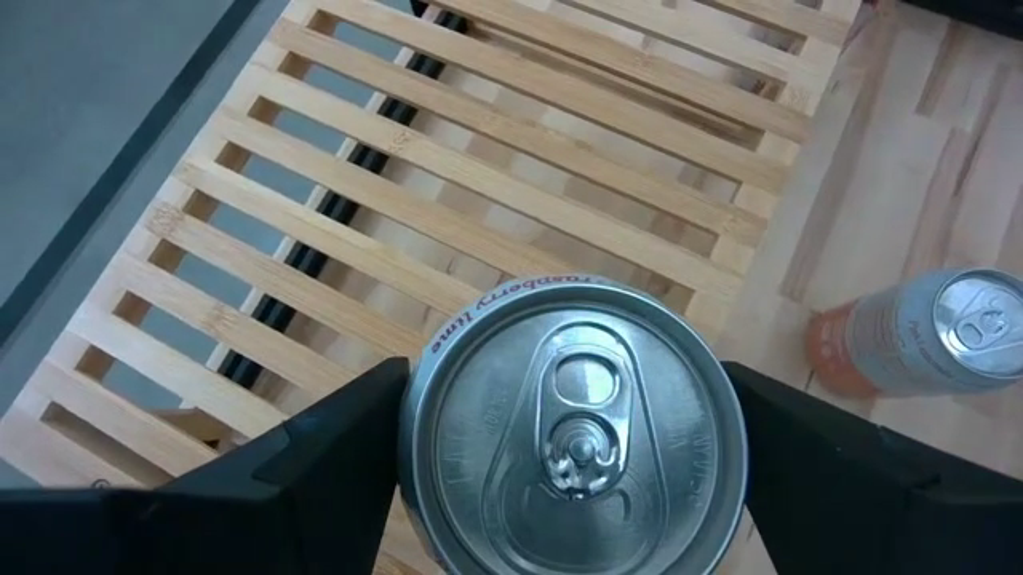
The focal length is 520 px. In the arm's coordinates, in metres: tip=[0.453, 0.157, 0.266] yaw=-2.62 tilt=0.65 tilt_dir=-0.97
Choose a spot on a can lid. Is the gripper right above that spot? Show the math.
Can lid: at (979, 305)
Spot straight below the gripper: (564, 382)
Offset right in the image ≈ 0.206 m
Offset up in the image ≈ 0.053 m
Image right, in the arm's axes = (cos(yaw), sin(yaw)) = (cos(-2.62), sin(-2.62)) = (-0.867, -0.498)
Image up, in the arm's axes = (-sin(yaw), cos(yaw)) = (0.498, -0.867)
Move = offset right * image right + offset up * image up = 0.206 * (-0.867, -0.498) + 0.053 * (0.498, -0.867) = (-0.152, -0.149) m
Target = tip + move = (0.453, 0.157) + (-0.152, -0.149) = (0.301, 0.008) m
Length of the move = sqrt((-0.152)^2 + (-0.149)^2) = 0.213 m
Lined up (within 0.02 m)? 0.213 >= 0.02, so no
